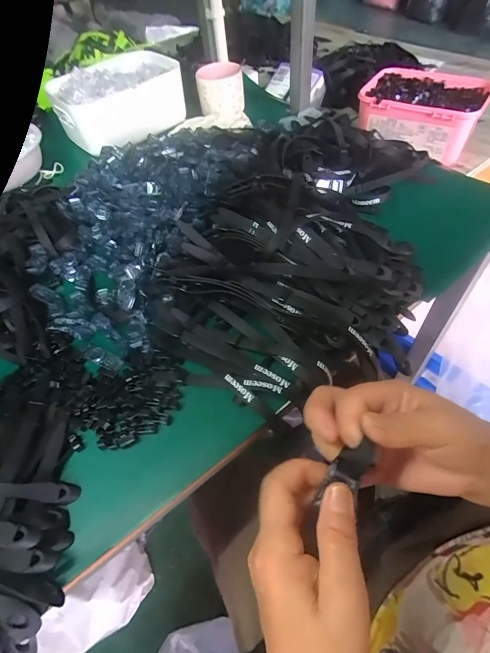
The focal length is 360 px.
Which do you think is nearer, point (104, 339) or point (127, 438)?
point (127, 438)

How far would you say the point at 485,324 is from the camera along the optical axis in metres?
0.80

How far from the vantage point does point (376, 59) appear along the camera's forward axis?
0.96 m

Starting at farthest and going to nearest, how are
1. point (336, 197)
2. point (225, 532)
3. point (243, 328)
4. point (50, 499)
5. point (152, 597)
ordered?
point (152, 597), point (336, 197), point (225, 532), point (243, 328), point (50, 499)

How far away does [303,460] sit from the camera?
8.86 inches

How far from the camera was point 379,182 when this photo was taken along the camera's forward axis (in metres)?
0.54

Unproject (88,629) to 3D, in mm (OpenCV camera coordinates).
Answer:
(-331, 644, 772)

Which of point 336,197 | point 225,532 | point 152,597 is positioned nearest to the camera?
point 225,532

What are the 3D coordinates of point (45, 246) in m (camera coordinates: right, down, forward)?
(-0.277, -0.111, 0.505)

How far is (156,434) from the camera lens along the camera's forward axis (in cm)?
34.7

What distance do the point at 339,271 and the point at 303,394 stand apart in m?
0.15

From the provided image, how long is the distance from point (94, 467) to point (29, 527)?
0.06 m

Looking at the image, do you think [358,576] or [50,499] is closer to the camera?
[358,576]

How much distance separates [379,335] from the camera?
38.1 cm

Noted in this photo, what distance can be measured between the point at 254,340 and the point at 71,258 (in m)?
0.29

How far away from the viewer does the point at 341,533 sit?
196 mm

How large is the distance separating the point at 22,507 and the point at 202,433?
0.15 meters

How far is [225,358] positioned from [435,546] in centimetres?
29.2

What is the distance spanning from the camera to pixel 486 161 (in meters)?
0.70

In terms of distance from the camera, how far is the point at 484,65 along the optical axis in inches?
38.79

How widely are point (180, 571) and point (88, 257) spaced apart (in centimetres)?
81.2

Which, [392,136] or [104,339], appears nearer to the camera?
[104,339]

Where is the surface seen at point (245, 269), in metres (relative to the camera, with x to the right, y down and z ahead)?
(0.001, -0.066, 0.422)
